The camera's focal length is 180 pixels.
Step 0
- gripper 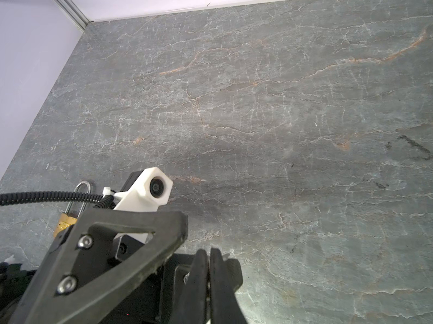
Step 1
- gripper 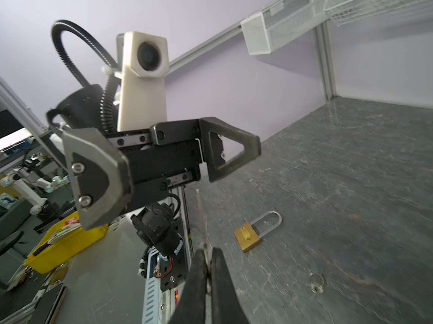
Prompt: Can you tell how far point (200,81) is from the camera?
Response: Point (200,81) sits about 0.651 metres away.

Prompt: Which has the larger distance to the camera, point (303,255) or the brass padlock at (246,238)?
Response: Probably the brass padlock at (246,238).

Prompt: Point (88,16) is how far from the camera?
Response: Depth: 0.504 metres.

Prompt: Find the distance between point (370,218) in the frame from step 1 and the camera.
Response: Looks like 0.358 metres.

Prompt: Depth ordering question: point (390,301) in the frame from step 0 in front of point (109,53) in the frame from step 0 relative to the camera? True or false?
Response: true

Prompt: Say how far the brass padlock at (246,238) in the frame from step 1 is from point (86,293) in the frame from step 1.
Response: My estimate is 0.490 metres.

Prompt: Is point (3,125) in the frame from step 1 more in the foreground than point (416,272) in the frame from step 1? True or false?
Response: false

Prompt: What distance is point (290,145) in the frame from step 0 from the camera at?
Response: About 0.302 metres.

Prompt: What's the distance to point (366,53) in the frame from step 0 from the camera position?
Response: That's 0.315 metres.

